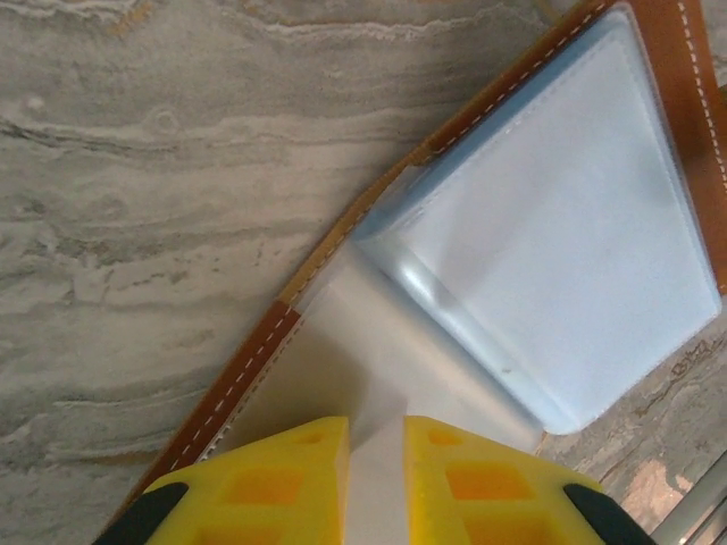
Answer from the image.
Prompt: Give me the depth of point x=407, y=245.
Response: About 8.3 cm

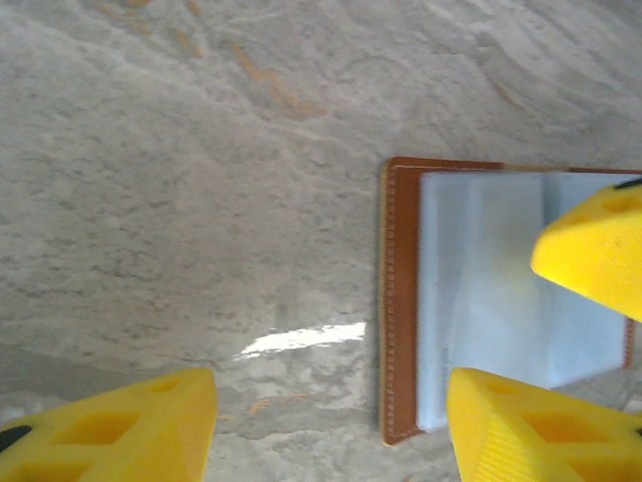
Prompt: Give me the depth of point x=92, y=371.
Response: About 10.3 cm

